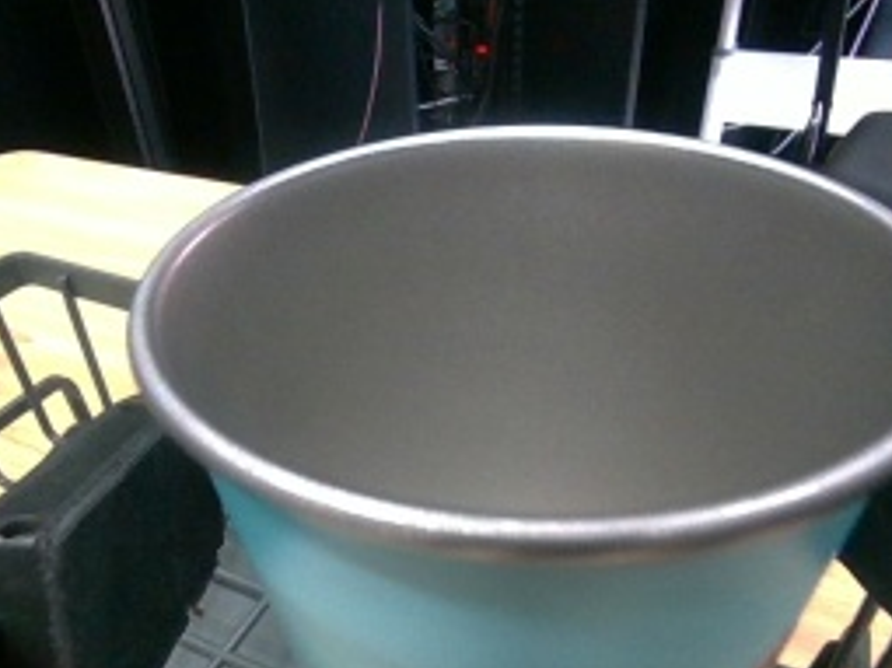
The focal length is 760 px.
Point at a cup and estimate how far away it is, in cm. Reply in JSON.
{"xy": [550, 361], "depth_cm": 11.5}
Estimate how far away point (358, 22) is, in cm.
136.5
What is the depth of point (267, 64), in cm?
133.3
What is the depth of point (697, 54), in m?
1.693
